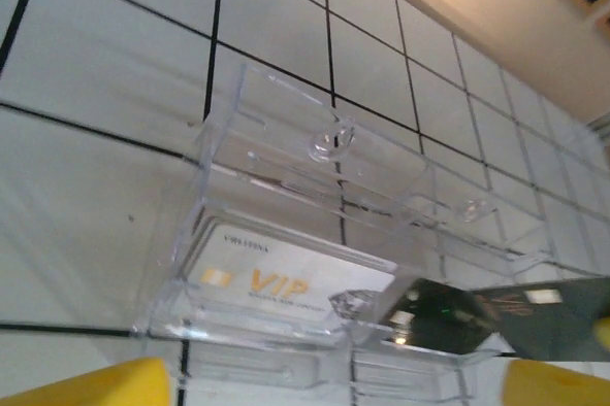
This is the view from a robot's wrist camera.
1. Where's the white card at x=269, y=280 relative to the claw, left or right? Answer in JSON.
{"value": "left"}
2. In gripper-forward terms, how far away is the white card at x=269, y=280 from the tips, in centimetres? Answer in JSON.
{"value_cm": 7.9}
